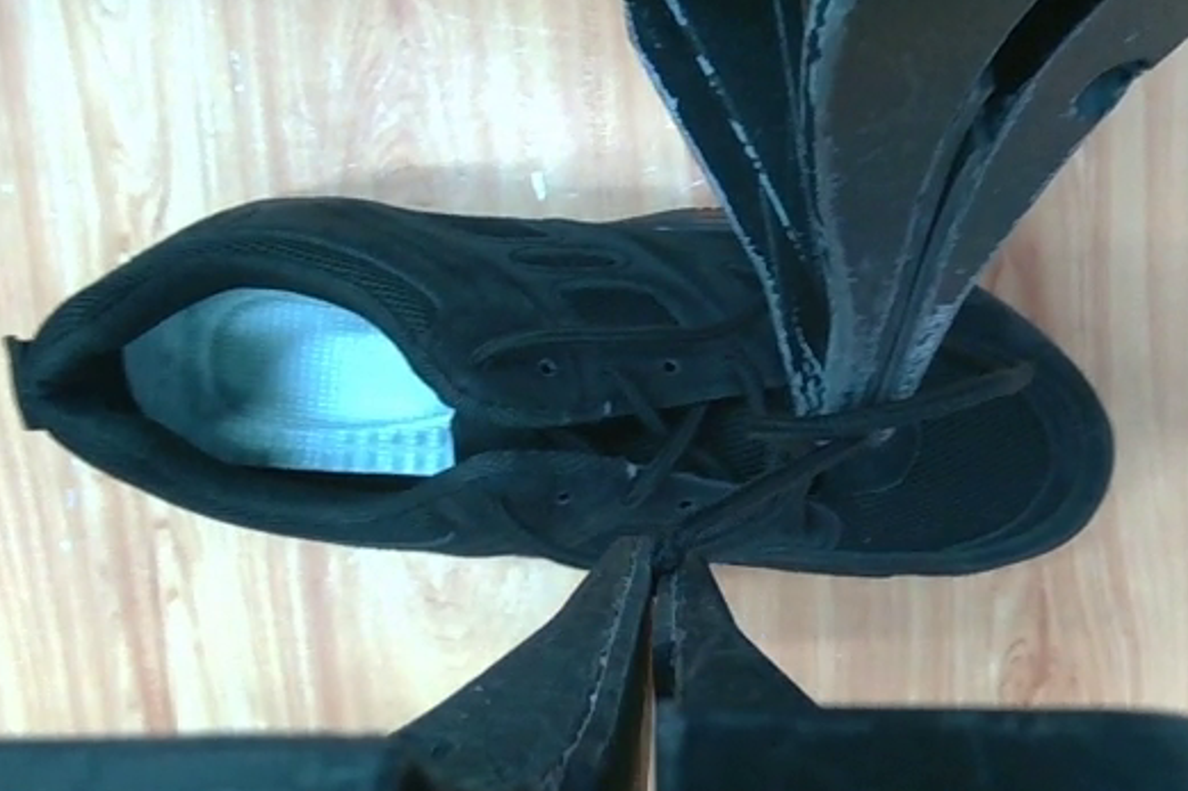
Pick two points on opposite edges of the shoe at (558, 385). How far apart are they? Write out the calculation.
Physical span ≈ 25.6 cm
Edges: (11, 368), (1098, 403)
Span in pixels = √((1098 - 11)² + (403 - 368)²) = 1088 px
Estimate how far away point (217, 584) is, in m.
0.33
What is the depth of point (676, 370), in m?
0.23
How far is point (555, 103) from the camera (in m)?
0.30
